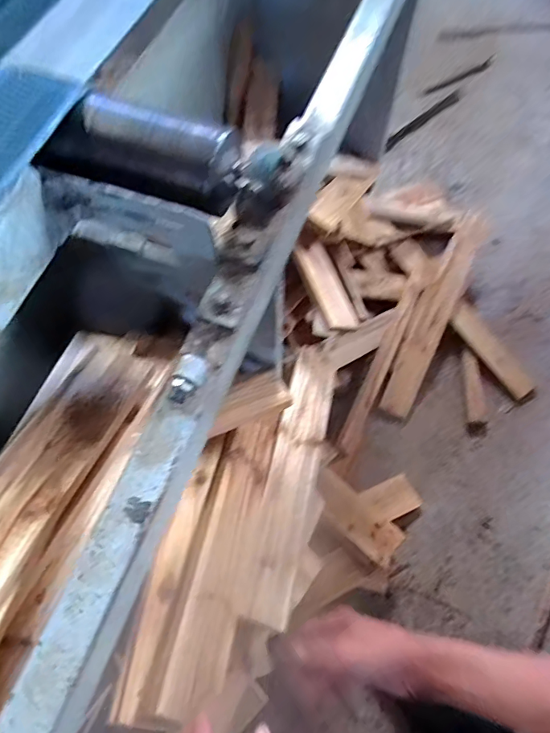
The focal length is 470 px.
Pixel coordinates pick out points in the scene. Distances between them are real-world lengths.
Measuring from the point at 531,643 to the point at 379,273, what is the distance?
0.89 metres

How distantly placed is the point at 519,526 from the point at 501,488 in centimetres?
9.1

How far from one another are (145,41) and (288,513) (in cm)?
76.2

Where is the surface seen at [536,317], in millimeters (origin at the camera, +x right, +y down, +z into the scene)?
(722, -134, 1291)

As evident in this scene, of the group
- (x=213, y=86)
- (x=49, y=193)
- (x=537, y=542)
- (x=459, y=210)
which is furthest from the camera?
(x=459, y=210)

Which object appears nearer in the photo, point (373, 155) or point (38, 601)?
point (38, 601)

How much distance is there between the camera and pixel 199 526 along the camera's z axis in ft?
2.09

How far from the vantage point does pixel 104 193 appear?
1.339ft

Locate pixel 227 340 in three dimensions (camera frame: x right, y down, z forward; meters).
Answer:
(-0.043, -0.024, 0.422)

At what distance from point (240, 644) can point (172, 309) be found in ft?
1.55

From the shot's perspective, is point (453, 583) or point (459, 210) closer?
point (453, 583)

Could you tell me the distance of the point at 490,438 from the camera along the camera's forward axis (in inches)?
45.82

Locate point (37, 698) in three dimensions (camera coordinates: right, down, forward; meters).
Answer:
(-0.163, 0.227, 0.320)

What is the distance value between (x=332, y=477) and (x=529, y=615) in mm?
501

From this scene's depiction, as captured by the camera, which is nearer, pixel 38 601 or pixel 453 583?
pixel 38 601

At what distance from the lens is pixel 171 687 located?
49.6 centimetres

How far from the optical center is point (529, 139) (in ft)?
4.88

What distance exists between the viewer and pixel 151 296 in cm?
63.4

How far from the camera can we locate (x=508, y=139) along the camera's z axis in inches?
60.27

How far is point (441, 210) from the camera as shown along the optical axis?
1.28m

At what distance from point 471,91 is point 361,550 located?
149.4 cm

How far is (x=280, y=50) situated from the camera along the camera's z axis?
100.9cm

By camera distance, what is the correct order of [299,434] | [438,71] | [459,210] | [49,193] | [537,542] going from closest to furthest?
[49,193], [299,434], [537,542], [459,210], [438,71]
